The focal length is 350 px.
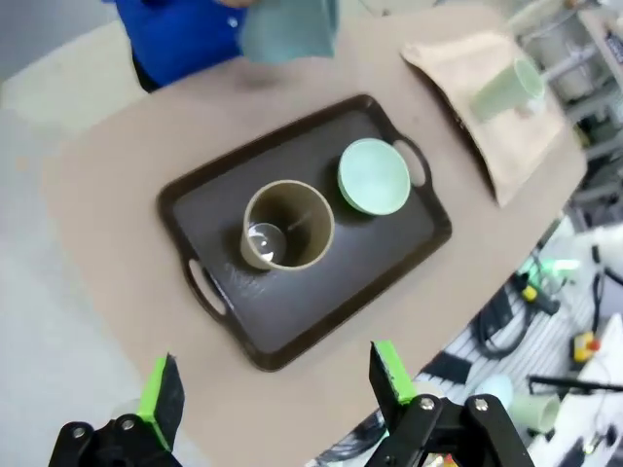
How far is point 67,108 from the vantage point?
1193mm

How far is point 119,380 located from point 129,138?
1.044m

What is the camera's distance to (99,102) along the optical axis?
1.240 meters

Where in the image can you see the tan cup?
[287,227]

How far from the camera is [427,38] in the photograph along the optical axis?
0.656 metres

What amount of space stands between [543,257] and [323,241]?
832 mm

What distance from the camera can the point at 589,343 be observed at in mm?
797

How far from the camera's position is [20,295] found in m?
1.042

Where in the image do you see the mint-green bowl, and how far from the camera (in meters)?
(375, 175), 0.493 meters

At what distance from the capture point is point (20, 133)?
111.5cm

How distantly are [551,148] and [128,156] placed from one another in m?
0.933

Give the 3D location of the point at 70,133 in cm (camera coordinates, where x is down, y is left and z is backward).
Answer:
(-44.4, 96.5, -119.1)

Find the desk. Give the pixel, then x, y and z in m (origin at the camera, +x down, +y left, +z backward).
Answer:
(118,224), at (-0.023, 0.253, -0.436)

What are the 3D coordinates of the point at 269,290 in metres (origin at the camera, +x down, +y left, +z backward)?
(0.068, 0.048, -0.480)

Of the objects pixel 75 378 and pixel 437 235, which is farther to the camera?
pixel 75 378

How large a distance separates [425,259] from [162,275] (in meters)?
0.392

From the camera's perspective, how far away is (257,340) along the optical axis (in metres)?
0.466

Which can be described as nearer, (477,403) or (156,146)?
(477,403)

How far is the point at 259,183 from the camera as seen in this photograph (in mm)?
497

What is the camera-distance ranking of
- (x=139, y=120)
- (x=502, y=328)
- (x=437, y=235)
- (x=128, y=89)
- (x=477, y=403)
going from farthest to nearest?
(x=128, y=89), (x=502, y=328), (x=437, y=235), (x=139, y=120), (x=477, y=403)
